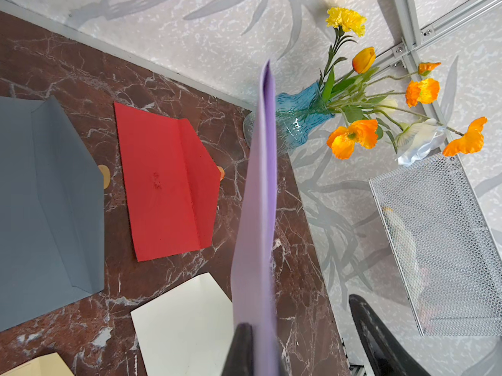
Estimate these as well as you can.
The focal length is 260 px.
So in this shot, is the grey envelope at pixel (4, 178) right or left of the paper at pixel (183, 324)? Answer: left
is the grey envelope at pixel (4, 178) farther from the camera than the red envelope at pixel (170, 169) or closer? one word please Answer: closer
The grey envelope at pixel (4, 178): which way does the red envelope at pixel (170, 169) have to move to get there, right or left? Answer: left
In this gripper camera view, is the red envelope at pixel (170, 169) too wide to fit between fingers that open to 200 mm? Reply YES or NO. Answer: NO.
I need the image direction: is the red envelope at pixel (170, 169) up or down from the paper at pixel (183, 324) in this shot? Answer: up
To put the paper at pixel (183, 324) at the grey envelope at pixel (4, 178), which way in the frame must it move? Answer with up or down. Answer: up
